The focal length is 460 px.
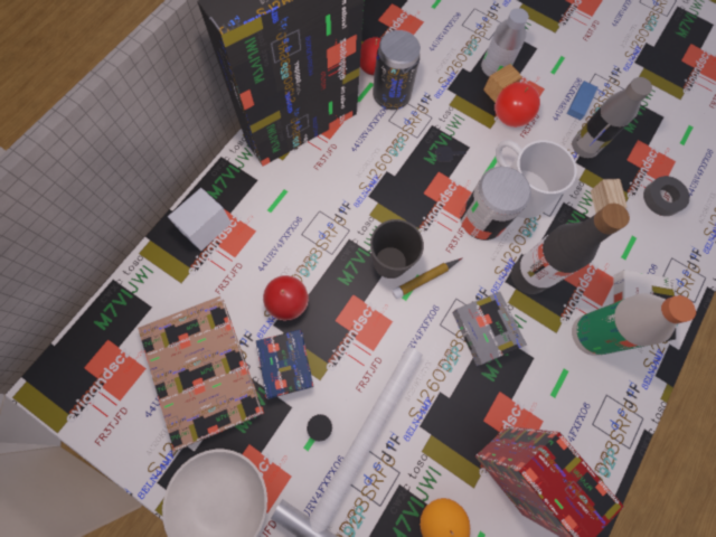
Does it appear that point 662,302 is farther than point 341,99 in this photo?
No

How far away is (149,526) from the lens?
1.40 m

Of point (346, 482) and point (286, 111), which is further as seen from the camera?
point (286, 111)

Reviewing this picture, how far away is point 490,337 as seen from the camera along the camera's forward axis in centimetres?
65.1

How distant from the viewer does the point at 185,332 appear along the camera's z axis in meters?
0.64

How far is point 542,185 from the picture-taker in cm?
75.4

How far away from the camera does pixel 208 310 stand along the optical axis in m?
0.65

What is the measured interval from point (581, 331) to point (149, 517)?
140.0cm

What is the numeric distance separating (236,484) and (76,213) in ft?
1.34

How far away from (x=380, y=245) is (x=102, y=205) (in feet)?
1.28

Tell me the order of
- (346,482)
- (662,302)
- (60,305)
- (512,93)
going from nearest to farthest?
(662,302)
(346,482)
(60,305)
(512,93)

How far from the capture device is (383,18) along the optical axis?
0.85 metres

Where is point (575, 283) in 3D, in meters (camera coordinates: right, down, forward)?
(0.339, 0.024, 0.710)

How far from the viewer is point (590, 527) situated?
46.4 cm

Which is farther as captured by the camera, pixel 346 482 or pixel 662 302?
pixel 346 482

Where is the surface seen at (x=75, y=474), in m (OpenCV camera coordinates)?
(-0.826, 0.604, 1.333)

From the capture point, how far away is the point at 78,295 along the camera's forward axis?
0.68 metres

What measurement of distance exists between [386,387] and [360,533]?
18.8 cm

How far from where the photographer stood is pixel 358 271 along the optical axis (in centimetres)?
70.1

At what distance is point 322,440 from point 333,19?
0.54 m

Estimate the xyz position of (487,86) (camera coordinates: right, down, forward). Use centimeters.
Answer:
(22.6, -31.7, 79.6)

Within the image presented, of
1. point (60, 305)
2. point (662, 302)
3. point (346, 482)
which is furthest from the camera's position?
point (60, 305)

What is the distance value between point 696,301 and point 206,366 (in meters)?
0.74
